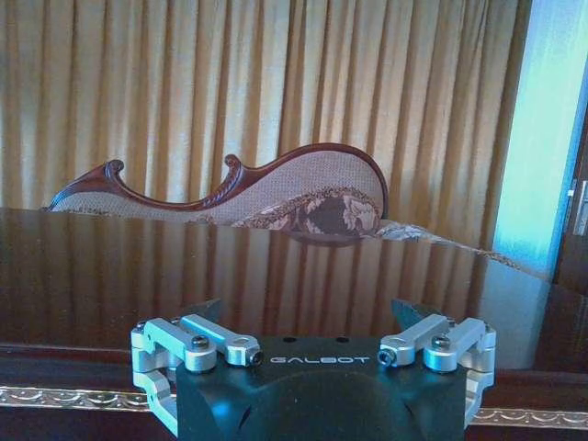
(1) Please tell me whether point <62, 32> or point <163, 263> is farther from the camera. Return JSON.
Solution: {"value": "point <62, 32>"}
